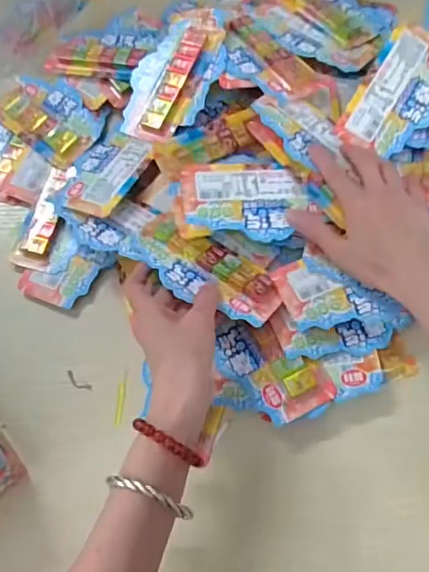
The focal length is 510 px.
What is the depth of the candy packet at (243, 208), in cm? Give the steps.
Endpoints: (176, 198), (309, 203)
Physical size ≈ 12.2 cm
Size in pixels = √((309 − 176)² + (203 − 198)²) = 133 px
Distance = focal length × physical size ÷ size in pixels = 510 × 12.2 ÷ 133 = 46.8 cm
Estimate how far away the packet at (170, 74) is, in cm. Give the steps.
Endpoints: (212, 8), (142, 138)
Physical size ≈ 15.8 cm
Size in pixels = √((212 − 142)² + (138 − 8)²) = 148 px
Distance = focal length × physical size ÷ size in pixels = 510 × 15.8 ÷ 148 = 54.4 cm
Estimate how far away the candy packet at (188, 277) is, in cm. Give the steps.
Endpoints: (128, 238), (273, 313)
Physical size ≈ 14.4 cm
Size in pixels = √((273 − 128)² + (313 − 238)²) = 163 px
Distance = focal length × physical size ÷ size in pixels = 510 × 14.4 ÷ 163 = 45.1 cm
